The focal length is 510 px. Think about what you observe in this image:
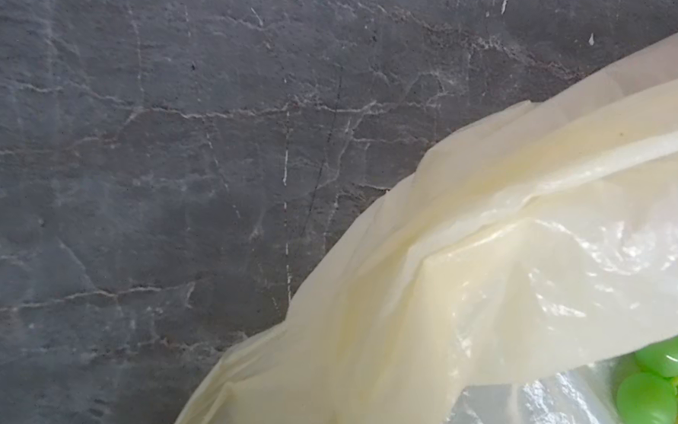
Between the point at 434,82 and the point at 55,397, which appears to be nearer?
the point at 55,397

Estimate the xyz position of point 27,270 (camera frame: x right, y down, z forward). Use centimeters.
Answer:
(-7.0, 1.3, 12.9)

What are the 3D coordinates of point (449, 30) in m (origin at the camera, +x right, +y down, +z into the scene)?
(0.038, -0.057, 0.168)

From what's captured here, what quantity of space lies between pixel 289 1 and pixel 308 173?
1.91 inches

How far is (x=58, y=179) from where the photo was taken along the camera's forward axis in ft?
0.44

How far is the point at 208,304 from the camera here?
0.14 m

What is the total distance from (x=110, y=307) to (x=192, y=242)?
0.076ft

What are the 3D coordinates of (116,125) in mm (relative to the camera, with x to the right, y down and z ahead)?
(-55, -20, 138)

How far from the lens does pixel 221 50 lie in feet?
0.48

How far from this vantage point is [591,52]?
0.18m

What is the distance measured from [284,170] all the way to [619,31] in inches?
5.63

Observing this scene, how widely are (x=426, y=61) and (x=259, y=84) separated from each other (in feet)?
0.18

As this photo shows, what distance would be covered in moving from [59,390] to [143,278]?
0.03 m

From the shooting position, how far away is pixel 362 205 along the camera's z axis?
152 mm

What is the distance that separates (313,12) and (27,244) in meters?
0.09

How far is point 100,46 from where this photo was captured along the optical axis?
0.14m

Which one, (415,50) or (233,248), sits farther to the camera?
(415,50)

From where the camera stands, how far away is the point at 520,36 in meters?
0.18

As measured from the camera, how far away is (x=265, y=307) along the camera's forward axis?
14.1cm

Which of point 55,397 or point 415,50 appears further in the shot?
point 415,50

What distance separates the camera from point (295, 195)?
0.483 ft
